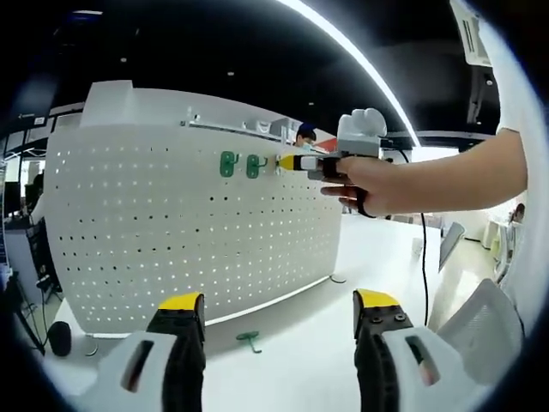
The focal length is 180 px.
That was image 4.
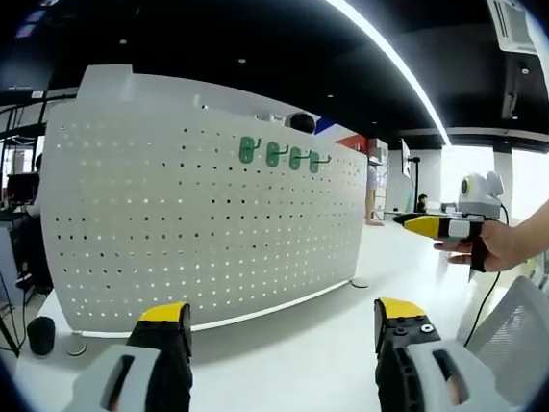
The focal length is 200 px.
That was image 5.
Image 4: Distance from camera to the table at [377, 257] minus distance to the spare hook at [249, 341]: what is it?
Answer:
0.425 m
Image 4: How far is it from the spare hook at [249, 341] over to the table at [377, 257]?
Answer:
0.657 m
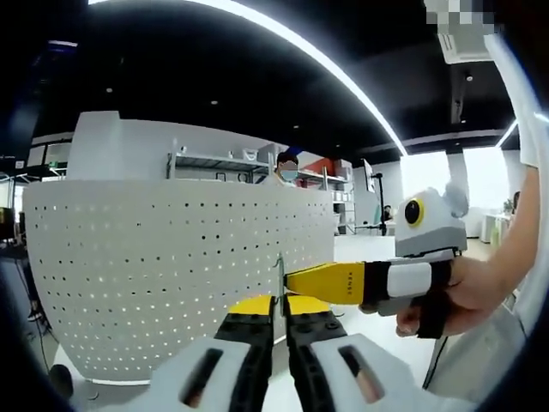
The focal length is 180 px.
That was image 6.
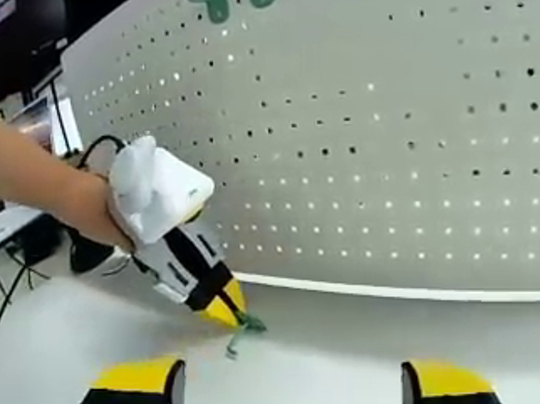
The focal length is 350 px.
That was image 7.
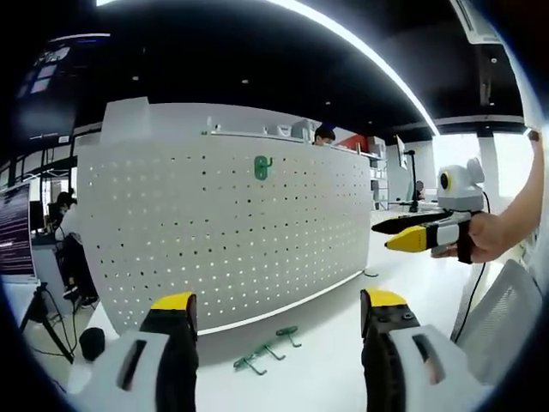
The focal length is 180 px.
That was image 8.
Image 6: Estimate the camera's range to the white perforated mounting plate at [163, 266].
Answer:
0.222 m
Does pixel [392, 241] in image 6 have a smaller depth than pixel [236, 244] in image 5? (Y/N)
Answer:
N
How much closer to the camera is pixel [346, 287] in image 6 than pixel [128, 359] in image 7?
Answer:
0.236 m
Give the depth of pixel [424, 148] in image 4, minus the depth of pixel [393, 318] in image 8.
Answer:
3.790 m
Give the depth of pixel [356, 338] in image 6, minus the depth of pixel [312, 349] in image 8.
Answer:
-0.193 m
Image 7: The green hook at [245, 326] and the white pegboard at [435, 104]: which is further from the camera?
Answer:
the green hook
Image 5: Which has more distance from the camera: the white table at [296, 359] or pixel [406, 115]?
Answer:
pixel [406, 115]
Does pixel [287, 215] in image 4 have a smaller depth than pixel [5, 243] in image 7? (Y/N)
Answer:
Y
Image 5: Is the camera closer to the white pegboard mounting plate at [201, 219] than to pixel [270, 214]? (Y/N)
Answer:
Y
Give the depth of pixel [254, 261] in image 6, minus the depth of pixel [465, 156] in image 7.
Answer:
0.082 m
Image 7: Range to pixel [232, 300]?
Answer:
0.342 m
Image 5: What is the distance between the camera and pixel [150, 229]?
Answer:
0.251 m
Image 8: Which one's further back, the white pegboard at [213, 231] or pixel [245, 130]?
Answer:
pixel [245, 130]
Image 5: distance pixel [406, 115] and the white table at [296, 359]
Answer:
4.568 m
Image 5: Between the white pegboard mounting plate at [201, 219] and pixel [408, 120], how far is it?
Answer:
4.701 m
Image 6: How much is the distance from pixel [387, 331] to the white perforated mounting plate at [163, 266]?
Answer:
0.518 m
